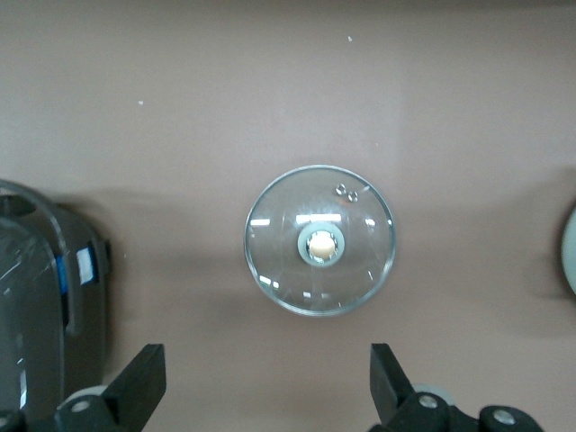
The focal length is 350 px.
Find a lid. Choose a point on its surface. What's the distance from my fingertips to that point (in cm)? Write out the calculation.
Where the fingertips would meet: pixel (268, 351), depth ~ 16.4 cm
Lid: pixel (320, 238), depth ~ 51.2 cm
Ahead = object depth - fingertip depth = 51.2 - 16.4 = 34.8 cm
Right of the fingertips ~ 5.4 cm
Down from the fingertips ~ -3.6 cm
Distance = sqrt(ahead**2 + right**2 + down**2) = sqrt(34.8**2 + 5.4**2 + (-3.6)**2) = 35.4 cm
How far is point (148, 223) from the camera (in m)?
0.56
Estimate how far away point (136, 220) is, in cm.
55.9
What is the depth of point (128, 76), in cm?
54.1
